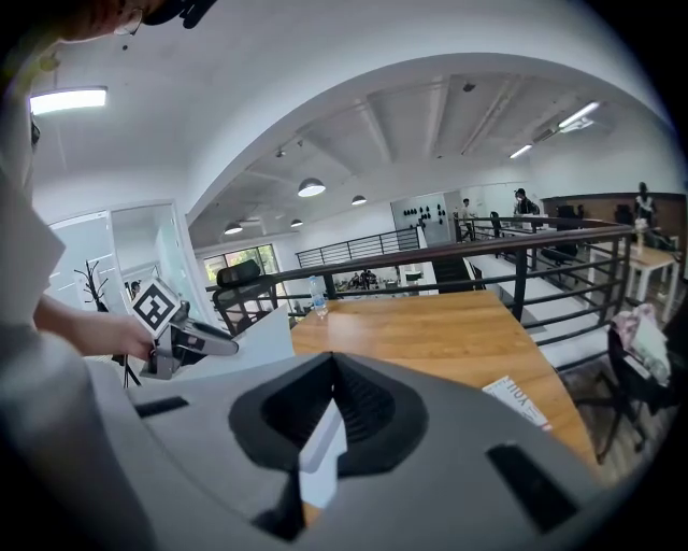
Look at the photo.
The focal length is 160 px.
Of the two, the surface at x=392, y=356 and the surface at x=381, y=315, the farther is the surface at x=381, y=315.
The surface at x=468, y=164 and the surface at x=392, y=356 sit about 741 centimeters from each other.
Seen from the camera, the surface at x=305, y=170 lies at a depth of 436 centimeters.
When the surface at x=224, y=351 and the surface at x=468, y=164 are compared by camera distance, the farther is the surface at x=468, y=164.
